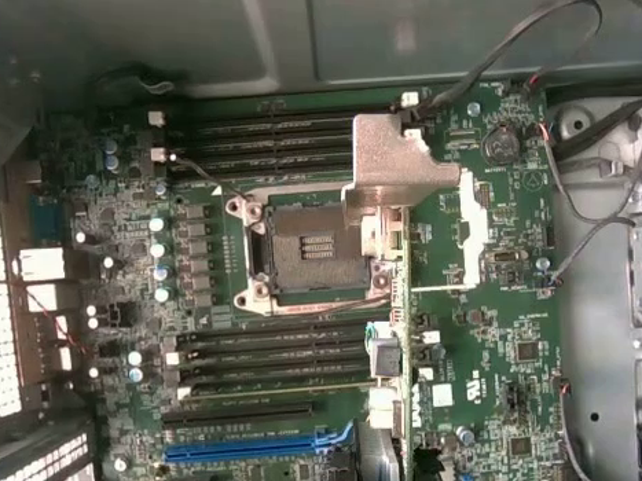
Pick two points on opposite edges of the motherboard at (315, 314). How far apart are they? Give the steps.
Physical size: about 28.7 cm
Edges: (77, 332), (554, 298)
Size in the image = sqrt((554 - 77)^2 + (332 - 298)^2) = 478 px
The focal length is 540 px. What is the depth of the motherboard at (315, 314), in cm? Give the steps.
Depth = focal length * physical size / size in the image = 540 * 28.7 / 478 = 32.4 cm
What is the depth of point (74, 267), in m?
0.30
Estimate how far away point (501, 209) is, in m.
0.32
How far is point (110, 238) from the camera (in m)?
0.32
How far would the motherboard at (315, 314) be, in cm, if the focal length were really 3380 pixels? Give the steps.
Depth = focal length * physical size / size in the image = 3380 * 28.7 / 478 = 202.9 cm
